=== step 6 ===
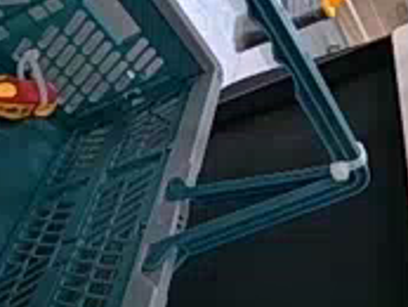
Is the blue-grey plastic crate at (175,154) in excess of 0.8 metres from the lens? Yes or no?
No
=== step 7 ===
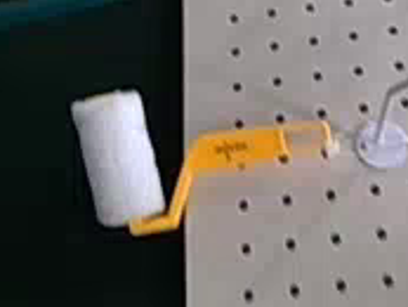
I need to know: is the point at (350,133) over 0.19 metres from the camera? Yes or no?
Yes
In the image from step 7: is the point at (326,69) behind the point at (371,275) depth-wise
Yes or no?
Yes
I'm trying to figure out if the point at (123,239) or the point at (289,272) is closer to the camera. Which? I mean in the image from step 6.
The point at (123,239)
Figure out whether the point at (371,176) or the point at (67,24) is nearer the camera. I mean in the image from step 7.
The point at (371,176)
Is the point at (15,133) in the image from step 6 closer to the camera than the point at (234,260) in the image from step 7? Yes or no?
No
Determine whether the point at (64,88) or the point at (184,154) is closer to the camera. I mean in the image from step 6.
The point at (184,154)
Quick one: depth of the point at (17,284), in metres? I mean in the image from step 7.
Approx. 0.38 metres
